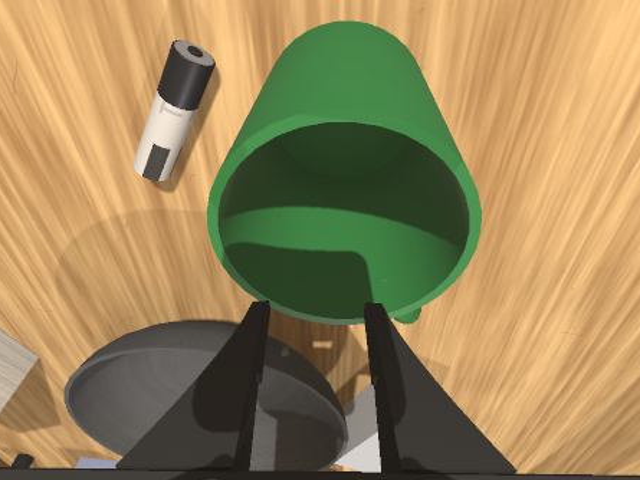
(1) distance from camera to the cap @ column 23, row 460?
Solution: about 46.8 cm
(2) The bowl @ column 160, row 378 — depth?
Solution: about 32.9 cm
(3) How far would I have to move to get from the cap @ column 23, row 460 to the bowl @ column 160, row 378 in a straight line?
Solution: about 29.7 cm
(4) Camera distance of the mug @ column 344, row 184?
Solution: about 19.4 cm
